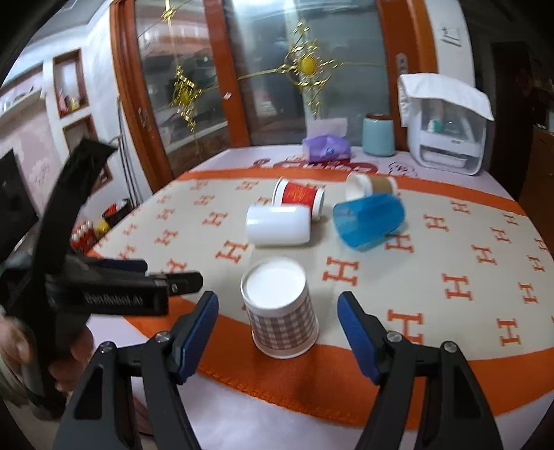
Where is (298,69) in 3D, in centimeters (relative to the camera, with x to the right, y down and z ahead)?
(7.7, -63.1, 60.5)

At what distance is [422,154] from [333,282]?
52.6 centimetres

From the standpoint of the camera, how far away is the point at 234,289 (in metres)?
0.274

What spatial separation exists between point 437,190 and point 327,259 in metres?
0.358

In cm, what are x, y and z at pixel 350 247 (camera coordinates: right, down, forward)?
(10.8, 1.4, 30.2)

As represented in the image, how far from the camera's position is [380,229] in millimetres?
276

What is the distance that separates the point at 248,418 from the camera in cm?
14.4

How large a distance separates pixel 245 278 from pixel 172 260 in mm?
225

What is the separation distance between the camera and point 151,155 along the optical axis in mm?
1152

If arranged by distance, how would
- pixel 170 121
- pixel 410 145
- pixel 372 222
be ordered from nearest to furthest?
pixel 372 222, pixel 410 145, pixel 170 121

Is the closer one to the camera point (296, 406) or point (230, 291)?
point (296, 406)

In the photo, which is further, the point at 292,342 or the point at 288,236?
the point at 288,236

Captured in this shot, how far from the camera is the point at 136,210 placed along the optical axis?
55.8 centimetres

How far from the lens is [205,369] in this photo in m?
0.188

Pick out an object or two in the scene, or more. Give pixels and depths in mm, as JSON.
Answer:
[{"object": "grey-and-white checked paper cup", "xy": [281, 308], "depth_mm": 149}]

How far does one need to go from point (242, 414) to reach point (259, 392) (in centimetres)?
3.0

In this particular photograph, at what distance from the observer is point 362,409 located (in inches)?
5.26

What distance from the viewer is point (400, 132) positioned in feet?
1.957
